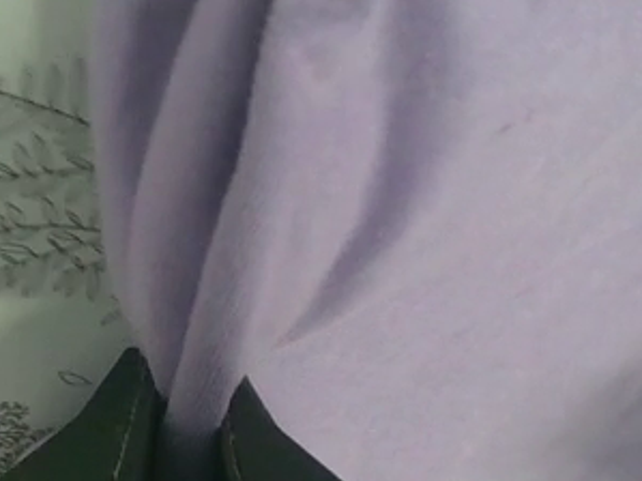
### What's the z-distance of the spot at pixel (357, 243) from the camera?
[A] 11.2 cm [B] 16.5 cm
[B] 16.5 cm

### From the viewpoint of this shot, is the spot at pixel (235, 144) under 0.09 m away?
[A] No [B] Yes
[A] No

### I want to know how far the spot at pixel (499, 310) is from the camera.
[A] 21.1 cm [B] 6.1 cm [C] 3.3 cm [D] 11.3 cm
[A] 21.1 cm

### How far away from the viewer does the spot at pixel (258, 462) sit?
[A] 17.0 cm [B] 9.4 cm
[B] 9.4 cm

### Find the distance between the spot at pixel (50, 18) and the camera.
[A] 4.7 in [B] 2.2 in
[A] 4.7 in

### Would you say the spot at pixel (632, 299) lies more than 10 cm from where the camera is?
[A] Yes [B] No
[A] Yes

